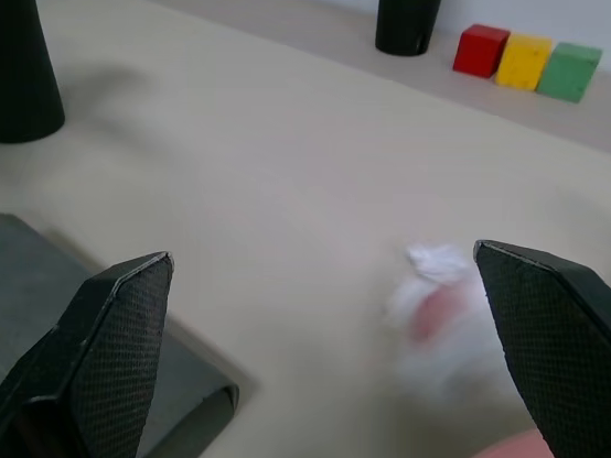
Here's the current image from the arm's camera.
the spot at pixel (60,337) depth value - 6.0 cm.
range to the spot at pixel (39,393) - 5.3 cm.
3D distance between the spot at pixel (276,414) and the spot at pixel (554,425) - 12.0 cm.
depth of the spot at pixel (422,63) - 50.0 cm.
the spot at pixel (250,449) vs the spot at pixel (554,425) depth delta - 8.8 cm.
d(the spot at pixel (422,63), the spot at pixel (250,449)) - 45.8 cm.
